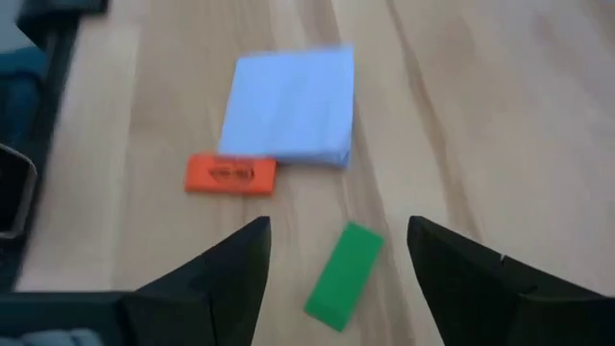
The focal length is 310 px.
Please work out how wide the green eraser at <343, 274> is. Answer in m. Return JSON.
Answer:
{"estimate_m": 0.020}
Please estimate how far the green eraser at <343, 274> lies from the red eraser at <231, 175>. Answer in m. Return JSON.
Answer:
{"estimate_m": 0.077}
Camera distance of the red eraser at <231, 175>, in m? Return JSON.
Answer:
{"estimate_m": 0.168}
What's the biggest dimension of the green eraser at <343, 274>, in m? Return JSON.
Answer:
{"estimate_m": 0.048}
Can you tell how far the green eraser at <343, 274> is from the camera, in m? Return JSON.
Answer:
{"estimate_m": 0.147}
